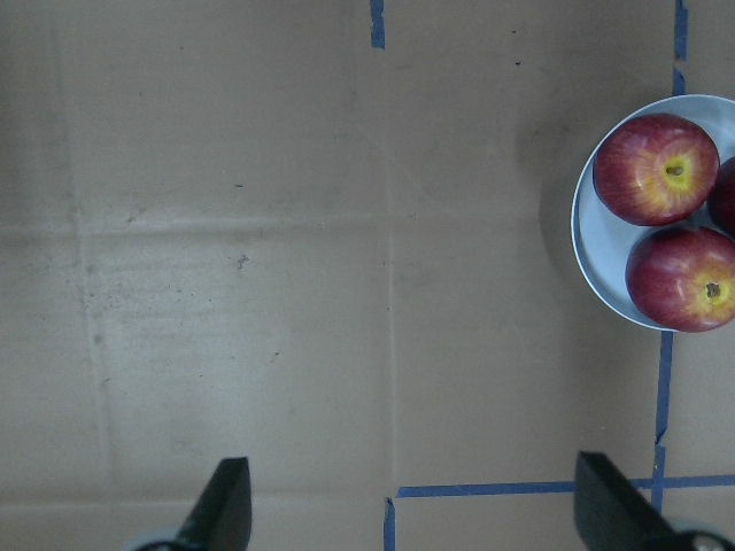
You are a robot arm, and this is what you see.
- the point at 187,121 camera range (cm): 41.3
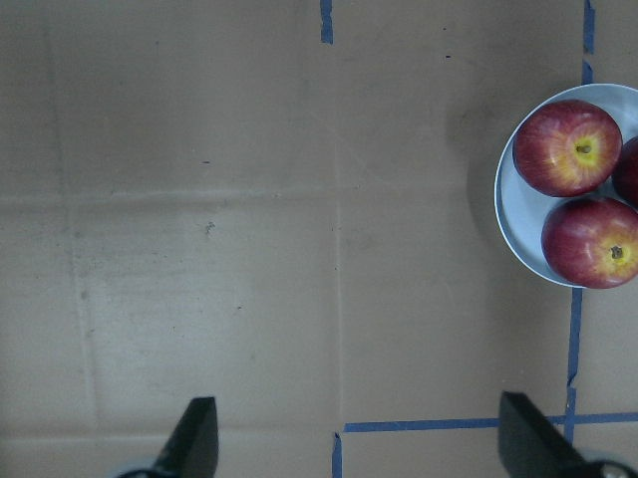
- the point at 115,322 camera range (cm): 44.4
